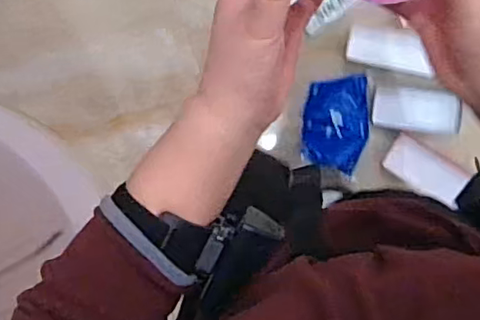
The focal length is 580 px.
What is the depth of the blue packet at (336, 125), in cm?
132.9
